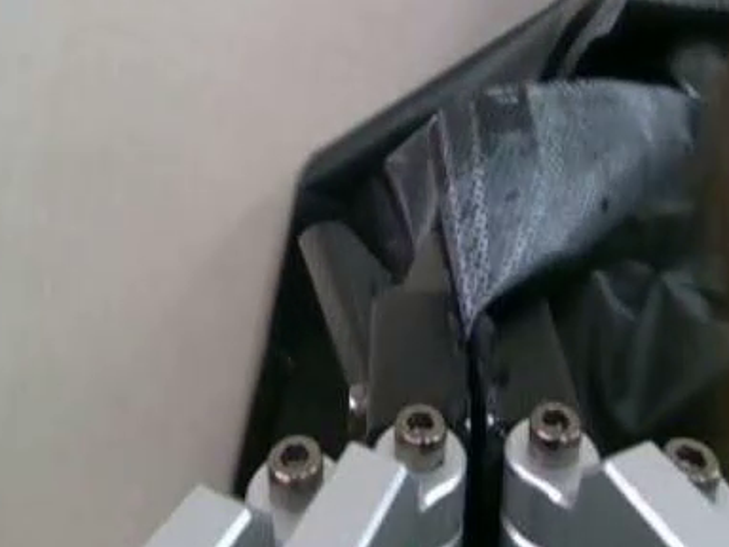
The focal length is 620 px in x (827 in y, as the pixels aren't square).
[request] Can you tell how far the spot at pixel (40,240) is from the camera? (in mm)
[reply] 298
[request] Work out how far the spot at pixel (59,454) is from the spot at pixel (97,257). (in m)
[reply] 0.085
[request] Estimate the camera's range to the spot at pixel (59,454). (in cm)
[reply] 32.8
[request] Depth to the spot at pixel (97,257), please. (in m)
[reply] 0.306
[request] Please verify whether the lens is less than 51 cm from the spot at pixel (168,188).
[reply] yes
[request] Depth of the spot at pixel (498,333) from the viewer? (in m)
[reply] 0.114
